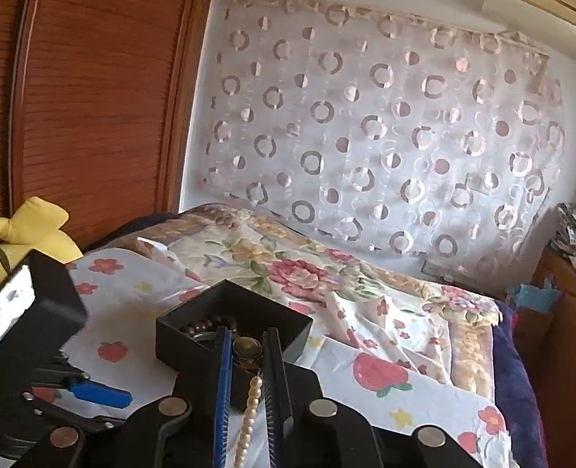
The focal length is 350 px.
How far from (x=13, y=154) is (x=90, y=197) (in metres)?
0.366

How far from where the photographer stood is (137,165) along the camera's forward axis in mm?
1233

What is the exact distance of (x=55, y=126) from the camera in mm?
813

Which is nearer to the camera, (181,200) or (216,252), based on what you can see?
(216,252)

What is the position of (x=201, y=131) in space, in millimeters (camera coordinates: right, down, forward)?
(-584, -719, 2313)

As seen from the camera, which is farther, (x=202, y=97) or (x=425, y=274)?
(x=202, y=97)

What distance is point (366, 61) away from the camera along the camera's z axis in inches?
73.44

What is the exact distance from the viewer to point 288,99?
81.73 inches

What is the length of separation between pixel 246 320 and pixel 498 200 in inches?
75.21

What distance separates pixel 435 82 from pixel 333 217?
1054mm

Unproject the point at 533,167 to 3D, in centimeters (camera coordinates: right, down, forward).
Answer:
(145.6, -40.2, 166.7)

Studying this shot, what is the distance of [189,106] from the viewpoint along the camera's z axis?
2198 mm

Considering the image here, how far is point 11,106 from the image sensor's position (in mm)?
641

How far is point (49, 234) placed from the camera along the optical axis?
67.4 cm

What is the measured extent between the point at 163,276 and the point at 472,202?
1.883 metres

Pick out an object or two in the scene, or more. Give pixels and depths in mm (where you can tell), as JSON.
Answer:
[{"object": "long cream pearl necklace", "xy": [243, 432]}, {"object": "yellow plush toy", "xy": [4, 256], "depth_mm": 579}]

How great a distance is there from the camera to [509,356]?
959mm

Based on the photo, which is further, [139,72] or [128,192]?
[128,192]
